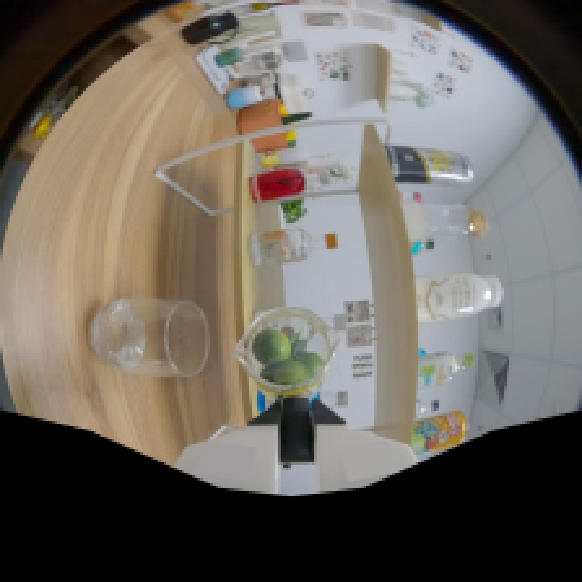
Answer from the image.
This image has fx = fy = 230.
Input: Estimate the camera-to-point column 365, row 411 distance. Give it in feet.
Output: around 6.2 feet
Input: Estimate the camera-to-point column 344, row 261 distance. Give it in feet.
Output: around 6.7 feet
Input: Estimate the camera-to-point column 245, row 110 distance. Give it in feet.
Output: around 2.0 feet
